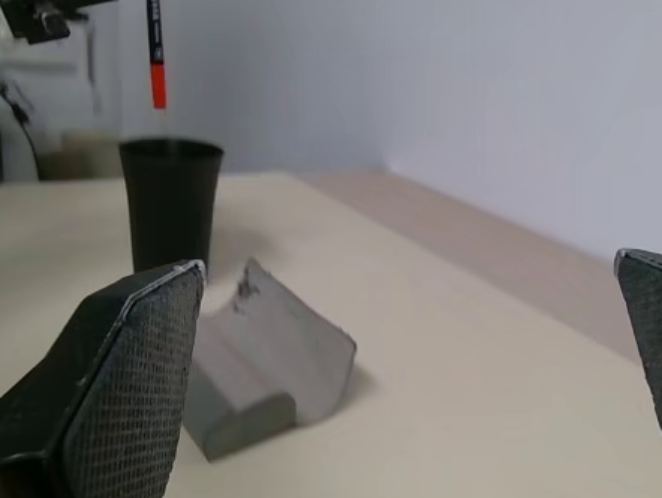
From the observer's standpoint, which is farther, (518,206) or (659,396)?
(518,206)

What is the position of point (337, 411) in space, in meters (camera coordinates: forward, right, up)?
(0.366, 0.005, -0.101)

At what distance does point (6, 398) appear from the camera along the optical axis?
62mm

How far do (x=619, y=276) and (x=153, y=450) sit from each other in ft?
0.248

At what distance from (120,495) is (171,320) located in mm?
25

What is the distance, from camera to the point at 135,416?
2.84 inches

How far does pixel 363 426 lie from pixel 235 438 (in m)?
0.079

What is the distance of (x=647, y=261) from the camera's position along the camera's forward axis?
8.7 centimetres

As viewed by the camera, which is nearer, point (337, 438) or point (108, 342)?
point (108, 342)

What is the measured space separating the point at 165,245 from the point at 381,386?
19.9 cm

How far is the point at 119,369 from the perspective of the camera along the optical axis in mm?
68

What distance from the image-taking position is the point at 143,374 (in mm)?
74

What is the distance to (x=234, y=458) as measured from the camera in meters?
0.322

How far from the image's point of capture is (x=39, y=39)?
0.434m

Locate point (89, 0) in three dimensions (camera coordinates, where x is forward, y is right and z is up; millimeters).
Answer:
(438, -178, 183)

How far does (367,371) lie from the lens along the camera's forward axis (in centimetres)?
40.8

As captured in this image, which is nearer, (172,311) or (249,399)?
(172,311)
